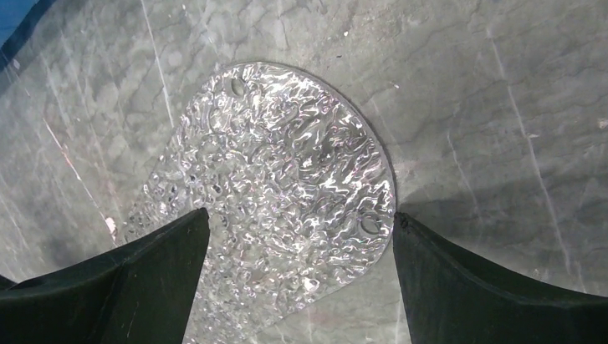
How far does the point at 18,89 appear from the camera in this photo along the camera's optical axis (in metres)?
0.261

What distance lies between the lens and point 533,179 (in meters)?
0.118

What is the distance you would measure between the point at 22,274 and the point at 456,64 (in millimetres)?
552

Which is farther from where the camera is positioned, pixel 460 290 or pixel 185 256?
pixel 185 256

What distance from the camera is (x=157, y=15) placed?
167 mm

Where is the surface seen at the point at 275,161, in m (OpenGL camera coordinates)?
(-0.013, 0.005, -0.171)

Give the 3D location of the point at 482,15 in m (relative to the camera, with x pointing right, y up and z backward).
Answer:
(0.053, 0.047, -0.106)

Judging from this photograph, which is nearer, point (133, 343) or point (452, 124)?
point (133, 343)

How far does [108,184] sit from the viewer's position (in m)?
0.255

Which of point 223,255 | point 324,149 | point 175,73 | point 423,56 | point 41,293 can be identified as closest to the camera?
point 41,293

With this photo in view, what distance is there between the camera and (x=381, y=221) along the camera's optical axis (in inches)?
6.12

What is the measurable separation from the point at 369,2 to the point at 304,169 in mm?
74

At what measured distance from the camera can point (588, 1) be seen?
0.093 meters

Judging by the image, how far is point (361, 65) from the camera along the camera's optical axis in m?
0.131

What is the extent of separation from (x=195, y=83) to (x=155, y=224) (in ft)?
0.382

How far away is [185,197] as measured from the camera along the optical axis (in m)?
0.217

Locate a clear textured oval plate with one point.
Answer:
(278,199)

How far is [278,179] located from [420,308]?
0.089m
